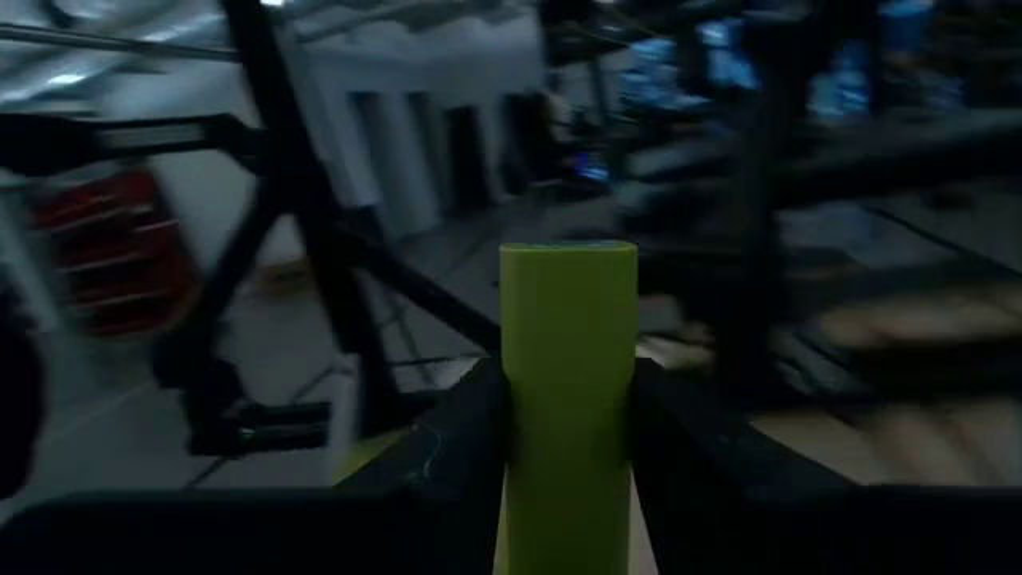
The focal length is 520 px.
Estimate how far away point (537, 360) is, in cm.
9.1
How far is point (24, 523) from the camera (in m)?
0.035
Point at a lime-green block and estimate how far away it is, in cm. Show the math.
Position in the image: (569, 398)
Edges: (513, 407), (625, 408)
Size in the image = √((625 − 513)² + (408 − 407)²) = 112 px
Physical size ≈ 2.0 cm
Distance = focal length × physical size / size in the image = 520 × 2.0 / 112 = 9.3 cm
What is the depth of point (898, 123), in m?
0.800
